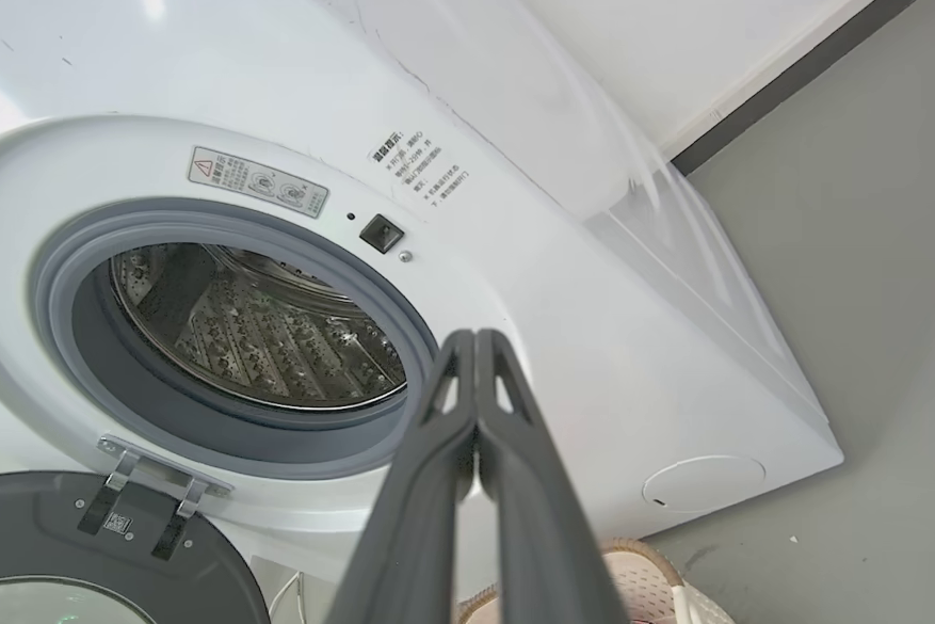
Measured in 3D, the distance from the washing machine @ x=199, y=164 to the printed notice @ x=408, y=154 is 13.4 cm.
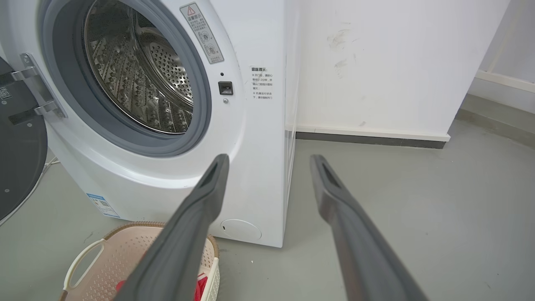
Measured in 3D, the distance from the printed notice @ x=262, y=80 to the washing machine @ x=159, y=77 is 64.0 cm.
